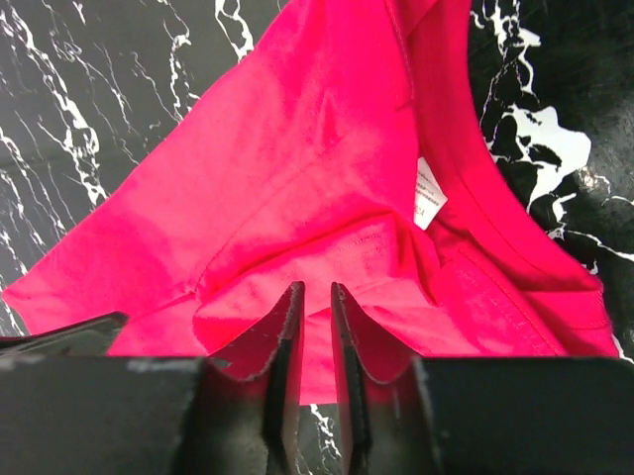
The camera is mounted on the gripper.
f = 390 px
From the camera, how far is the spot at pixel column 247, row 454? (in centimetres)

5.5 centimetres

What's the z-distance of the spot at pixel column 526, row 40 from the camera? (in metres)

0.160 metres

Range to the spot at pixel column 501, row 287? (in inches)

7.3 inches

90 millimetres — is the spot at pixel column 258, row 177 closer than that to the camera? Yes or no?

No

